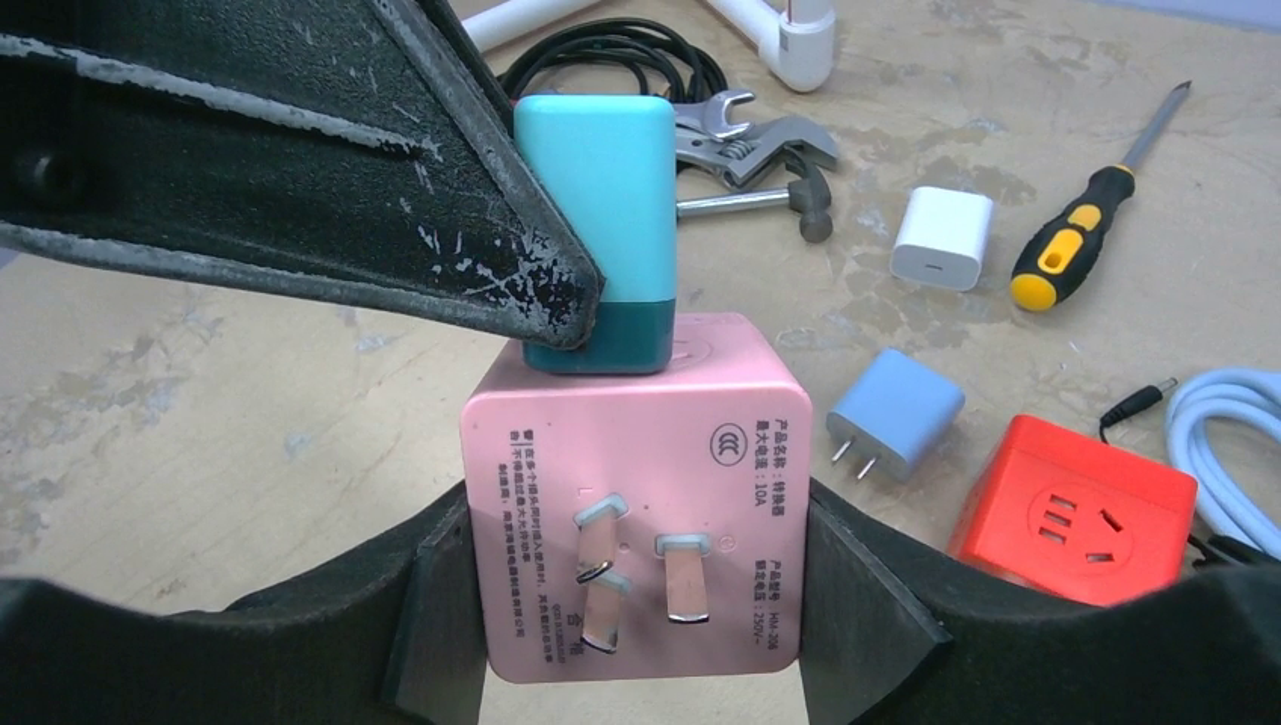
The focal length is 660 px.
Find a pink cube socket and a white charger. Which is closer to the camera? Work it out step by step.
Pink cube socket: pixel (638, 475), depth ~ 11.4 cm
White charger: pixel (940, 245), depth ~ 31.6 cm
Comparison: 11.4 < 31.6
Closer to the camera: pink cube socket
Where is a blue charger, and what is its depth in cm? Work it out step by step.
Pixel: (892, 416)
Edges: (860, 456), (930, 368)
Size in pixels = sqrt((930 - 860)**2 + (456 - 368)**2) = 112 px
Real size ~ 4.8 cm
Distance = focal length * real size / size in pixels = 660 * 4.8 / 112 = 28.3 cm
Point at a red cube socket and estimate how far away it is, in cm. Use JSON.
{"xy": [1074, 524], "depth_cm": 21.1}
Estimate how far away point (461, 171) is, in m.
0.091
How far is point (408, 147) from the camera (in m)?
0.089
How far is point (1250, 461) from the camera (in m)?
0.267
